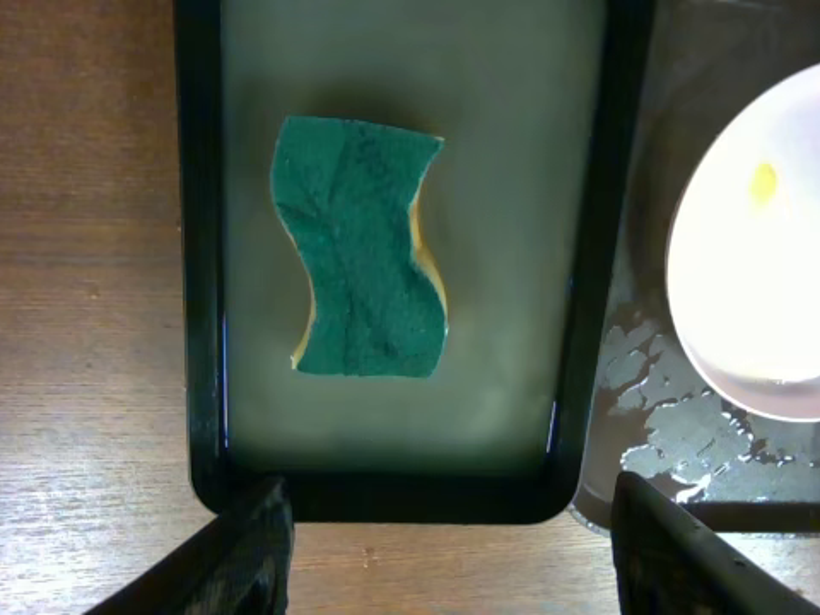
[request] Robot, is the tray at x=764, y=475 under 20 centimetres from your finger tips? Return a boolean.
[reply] False
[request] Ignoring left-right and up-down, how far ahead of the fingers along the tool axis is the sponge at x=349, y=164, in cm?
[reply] 16.9 centimetres along the approach axis.
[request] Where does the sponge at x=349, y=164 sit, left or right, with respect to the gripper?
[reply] Confirmed: left.
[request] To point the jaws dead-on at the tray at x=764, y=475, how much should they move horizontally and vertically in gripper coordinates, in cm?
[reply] You'd move 18.8 centimetres right and 16.6 centimetres down.
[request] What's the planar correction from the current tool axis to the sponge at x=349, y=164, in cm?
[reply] Move 4.5 centimetres left and 2.3 centimetres up.
